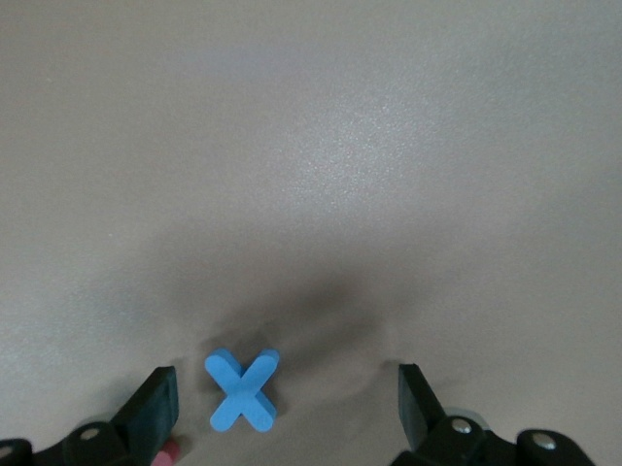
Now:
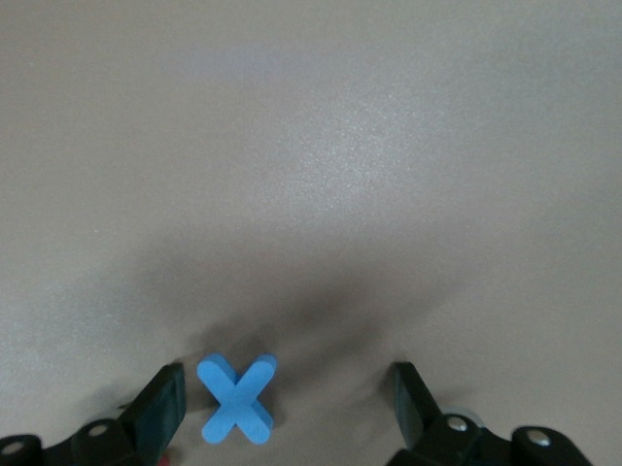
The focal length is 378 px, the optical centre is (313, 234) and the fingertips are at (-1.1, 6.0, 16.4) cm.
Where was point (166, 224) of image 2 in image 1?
[175, 228]
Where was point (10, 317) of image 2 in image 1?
[31, 315]
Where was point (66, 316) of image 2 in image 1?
[83, 314]
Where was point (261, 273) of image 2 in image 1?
[264, 273]
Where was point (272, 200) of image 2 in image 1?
[274, 205]
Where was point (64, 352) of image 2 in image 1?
[82, 348]
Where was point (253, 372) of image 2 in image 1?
[256, 366]
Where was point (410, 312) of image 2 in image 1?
[403, 309]
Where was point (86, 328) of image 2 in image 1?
[101, 325]
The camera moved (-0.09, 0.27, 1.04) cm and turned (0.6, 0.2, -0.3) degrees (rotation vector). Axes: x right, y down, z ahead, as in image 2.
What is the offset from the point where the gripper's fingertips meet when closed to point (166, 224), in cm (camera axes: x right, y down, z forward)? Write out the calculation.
Match in image 1: (175, 228)
Lens distortion: small
Without the rotation = (175, 228) rotated by (-0.6, -0.2, 0.3) degrees = (174, 231)
Shift in x = 174 - 166 = 8 px, too small to triangulate
Depth by eye ≈ 14.5 cm
Right of the camera = (x - centre x) * depth / focal length = (166 - 313) * 14.5 / 378 = -5.6 cm
Down from the camera = (y - centre y) * depth / focal length = (224 - 234) * 14.5 / 378 = -0.4 cm
Offset = (right, down, depth) - fingertips = (-5.6, -0.4, 14.5) - (-1.1, 6.0, 16.4) = (-4.5, -6.4, -1.9) cm
If I closed now, would that point be between the fingertips? no
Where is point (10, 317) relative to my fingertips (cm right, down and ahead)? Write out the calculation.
Match in image 1: (31, 315)
Lens distortion: small
Without the rotation = (31, 315) rotated by (-0.6, -0.2, 0.3) degrees = (28, 318)
Shift in x = 28 - 10 = 18 px
Pixels from centre = 28 - 313 = -285 px
Depth = (focal length * move right - pixels from centre * move ahead) / shift = (378 * (-0.09) - (-285) * 1.04) / 18 = (-34.02 - (-296.4)) / 18 = 262.38 / 18 = 14.6 cm
Right of the camera ≈ -11.9 cm
Down from the camera ≈ 3.3 cm
Offset = (right, down, depth) - fingertips = (-11.9, 3.3, 14.6) - (-1.1, 6.0, 16.4) = (-10.8, -2.7, -1.8) cm
If I closed now, would that point be between the fingertips? no
